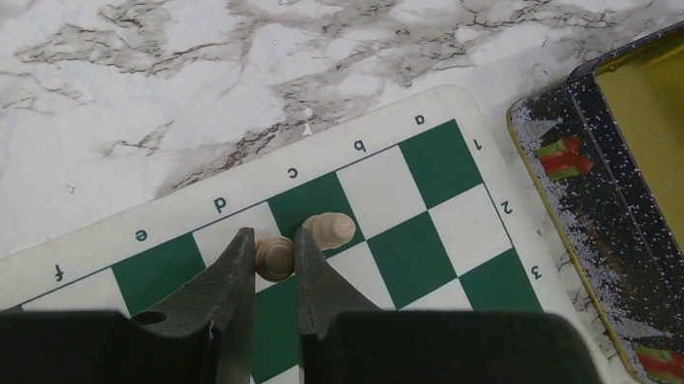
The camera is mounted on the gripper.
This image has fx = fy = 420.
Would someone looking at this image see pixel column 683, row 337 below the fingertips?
Yes
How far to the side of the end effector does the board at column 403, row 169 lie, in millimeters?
62 millimeters right
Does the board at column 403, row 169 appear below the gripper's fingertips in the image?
No
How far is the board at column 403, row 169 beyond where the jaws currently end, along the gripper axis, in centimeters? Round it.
About 6 centimeters
